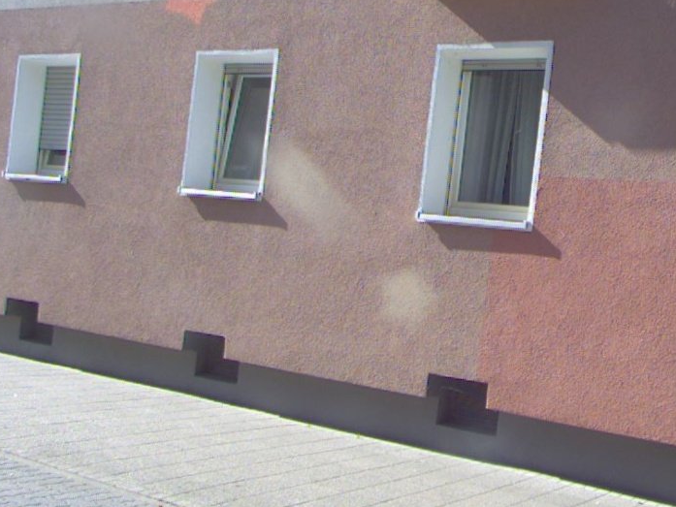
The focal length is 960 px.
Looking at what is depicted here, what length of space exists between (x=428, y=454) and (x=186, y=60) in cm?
453

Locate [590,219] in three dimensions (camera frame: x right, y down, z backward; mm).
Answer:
(1872, -253, -6963)

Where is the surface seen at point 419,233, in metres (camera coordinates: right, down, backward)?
(0.69, -0.16, -7.93)

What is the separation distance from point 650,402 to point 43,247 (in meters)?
7.04

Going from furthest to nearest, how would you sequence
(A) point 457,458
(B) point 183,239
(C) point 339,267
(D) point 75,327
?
(D) point 75,327, (B) point 183,239, (C) point 339,267, (A) point 457,458

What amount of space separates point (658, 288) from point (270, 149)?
3981mm

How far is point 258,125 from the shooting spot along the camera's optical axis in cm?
1034

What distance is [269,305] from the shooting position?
29.3 feet

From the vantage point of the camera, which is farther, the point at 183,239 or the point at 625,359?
the point at 183,239

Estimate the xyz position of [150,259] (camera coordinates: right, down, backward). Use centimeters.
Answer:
(-180, 7, -1001)

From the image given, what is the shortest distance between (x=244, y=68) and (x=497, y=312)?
386 centimetres

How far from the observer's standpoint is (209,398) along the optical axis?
9.55 metres

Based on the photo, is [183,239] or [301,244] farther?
[183,239]

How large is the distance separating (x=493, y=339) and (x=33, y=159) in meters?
6.58

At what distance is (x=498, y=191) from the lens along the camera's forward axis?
8230mm

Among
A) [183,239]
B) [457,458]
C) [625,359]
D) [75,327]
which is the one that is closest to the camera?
[625,359]

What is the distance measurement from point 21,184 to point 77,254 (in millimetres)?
1275

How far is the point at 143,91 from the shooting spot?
1026cm

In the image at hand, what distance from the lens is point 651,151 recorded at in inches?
264

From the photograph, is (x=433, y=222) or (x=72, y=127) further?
(x=72, y=127)

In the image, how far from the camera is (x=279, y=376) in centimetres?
901

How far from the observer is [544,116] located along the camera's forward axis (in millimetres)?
7273

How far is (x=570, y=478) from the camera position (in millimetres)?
7040
